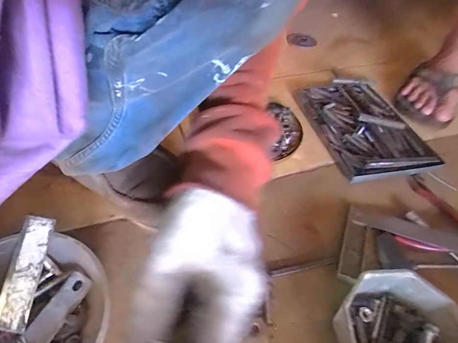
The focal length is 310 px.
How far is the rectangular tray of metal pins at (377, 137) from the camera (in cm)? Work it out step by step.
Edge pixels: (293, 93), (443, 164)
Real span ≈ 30.1 cm
Apparent span = sqrt((443 - 293)^2 + (164 - 93)^2) = 166 px
Distance from the camera = focal length * real span / apparent span = 310 * 30.1 / 166 = 56.2 cm
